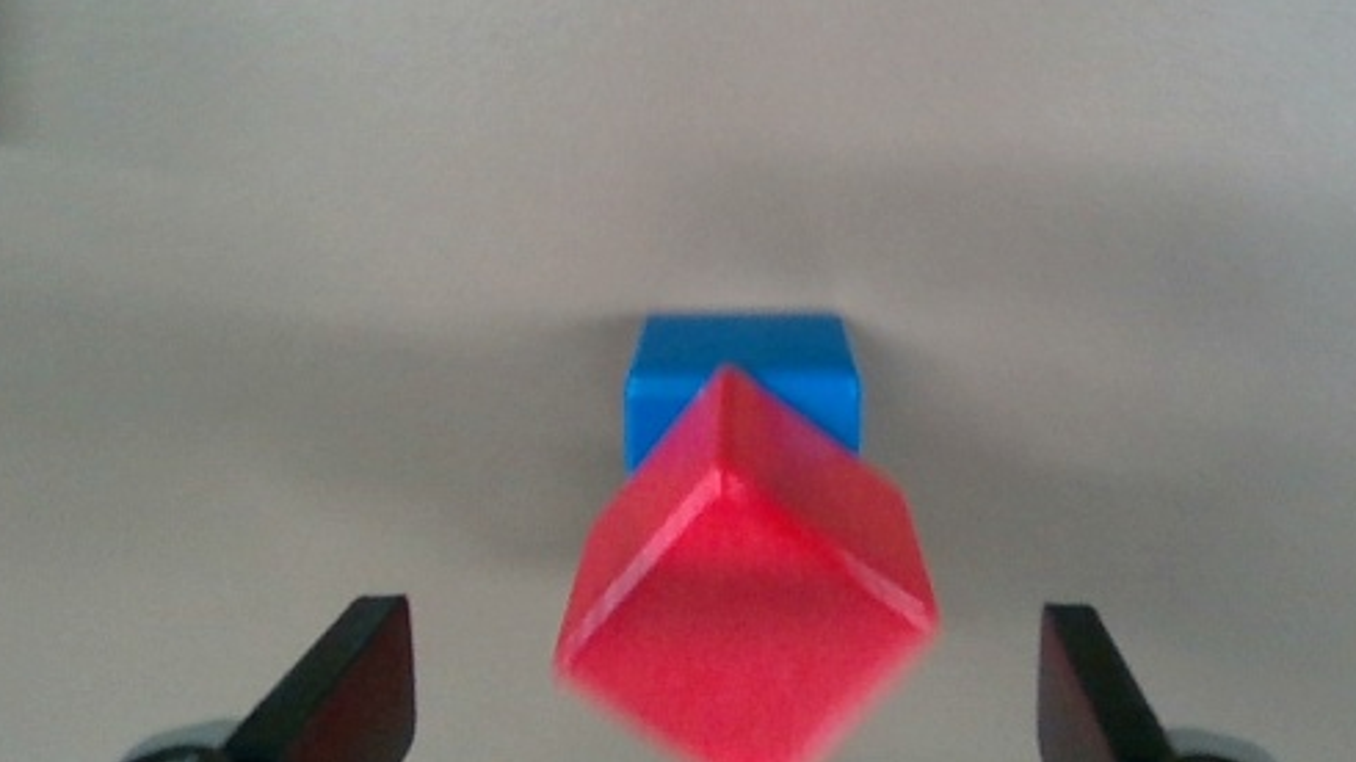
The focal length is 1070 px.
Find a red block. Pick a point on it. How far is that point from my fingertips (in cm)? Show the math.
Where the fingertips would meet: at (737, 630), depth ≈ 16.4 cm
Red block: at (749, 619), depth ≈ 18.1 cm
Ahead = object depth - fingertip depth = 18.1 - 16.4 = 1.7 cm
Right of the fingertips ≈ 0.1 cm
Down from the fingertips ≈ 0.5 cm
Distance = √(ahead² + right² + down²) = √(1.7² + 0.1² + 0.5²) = 1.8 cm
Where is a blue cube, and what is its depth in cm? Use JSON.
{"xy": [741, 338], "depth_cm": 25.1}
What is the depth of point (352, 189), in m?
0.255
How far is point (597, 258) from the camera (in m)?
0.262
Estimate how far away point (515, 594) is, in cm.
28.1
